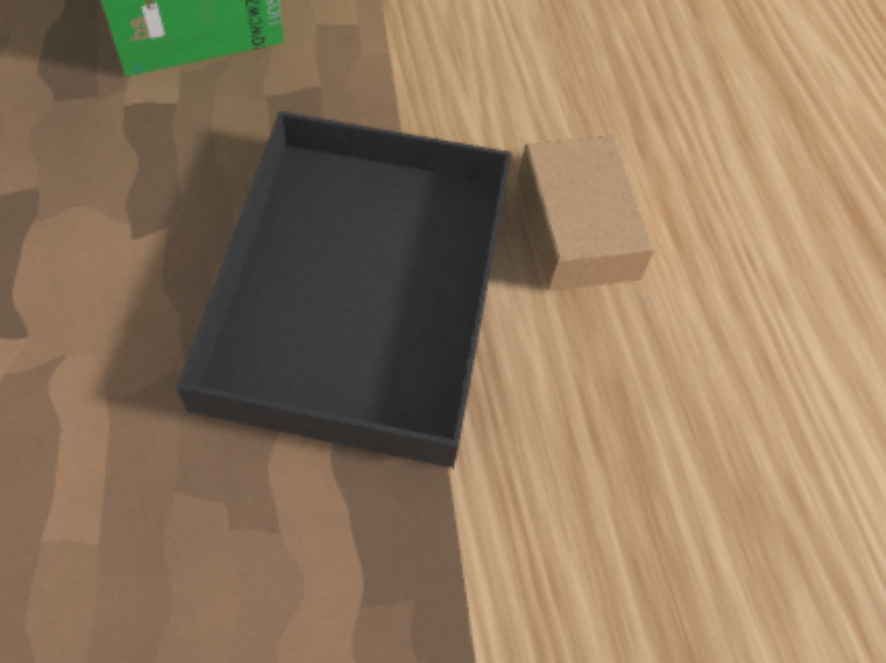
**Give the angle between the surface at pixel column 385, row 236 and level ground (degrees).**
0

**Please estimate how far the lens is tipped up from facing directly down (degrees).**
28

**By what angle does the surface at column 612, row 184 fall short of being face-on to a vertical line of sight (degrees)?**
0

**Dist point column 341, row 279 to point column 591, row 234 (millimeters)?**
88

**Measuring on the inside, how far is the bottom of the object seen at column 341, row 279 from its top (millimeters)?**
18

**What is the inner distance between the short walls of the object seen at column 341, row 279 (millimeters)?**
110

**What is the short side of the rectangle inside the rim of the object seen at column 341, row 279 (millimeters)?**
84

